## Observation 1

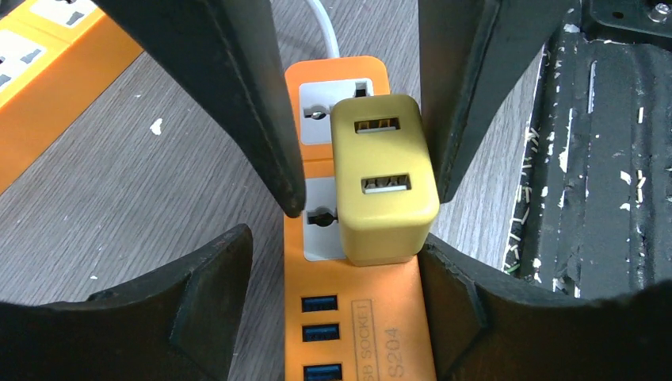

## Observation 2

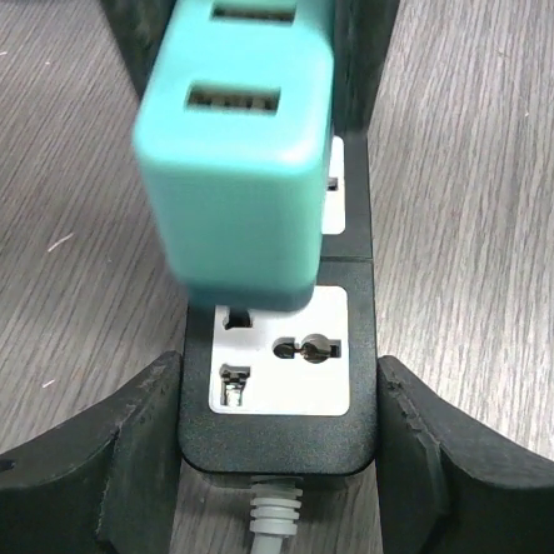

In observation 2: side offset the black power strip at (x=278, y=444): Right 1 mm
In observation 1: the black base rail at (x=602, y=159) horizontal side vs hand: Right
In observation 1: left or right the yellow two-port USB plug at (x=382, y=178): Right
